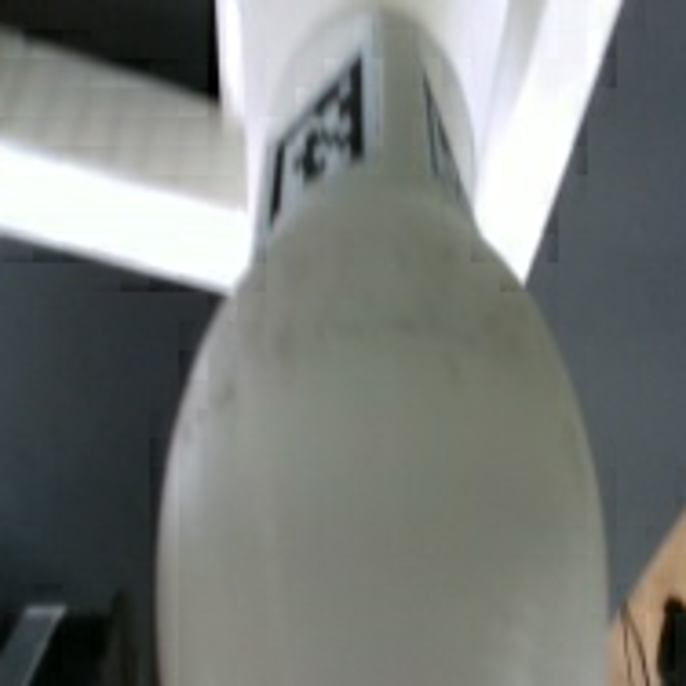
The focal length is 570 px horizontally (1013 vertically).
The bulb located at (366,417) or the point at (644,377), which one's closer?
The bulb located at (366,417).
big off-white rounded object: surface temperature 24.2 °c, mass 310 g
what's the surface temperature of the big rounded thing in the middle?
its surface temperature is 24.2 °c.
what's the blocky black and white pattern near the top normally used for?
it's normally read by a camera to identify or locate something.
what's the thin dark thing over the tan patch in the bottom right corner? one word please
wire
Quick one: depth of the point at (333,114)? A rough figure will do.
96 millimeters.
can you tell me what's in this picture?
a big smooth off-white rounded object with a narrower neck fills the middle, with black and white patterns on the neck, bright white bars behind it and a dark grey background.
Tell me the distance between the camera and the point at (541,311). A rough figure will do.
241 millimeters.
